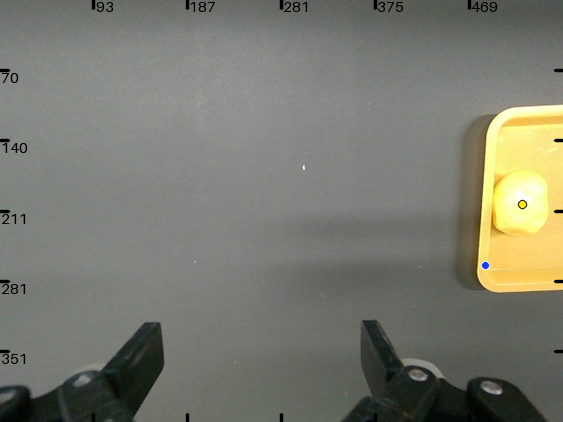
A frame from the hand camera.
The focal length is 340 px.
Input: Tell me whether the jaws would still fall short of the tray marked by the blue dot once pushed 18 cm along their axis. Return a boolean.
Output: true
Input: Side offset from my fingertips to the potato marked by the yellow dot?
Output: Around 32 cm right.
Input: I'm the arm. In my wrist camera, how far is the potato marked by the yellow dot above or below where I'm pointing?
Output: Move 5 cm up.
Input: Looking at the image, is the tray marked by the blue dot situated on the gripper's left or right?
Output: Hmm, right.
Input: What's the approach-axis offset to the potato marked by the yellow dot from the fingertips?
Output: Approx. 29 cm.
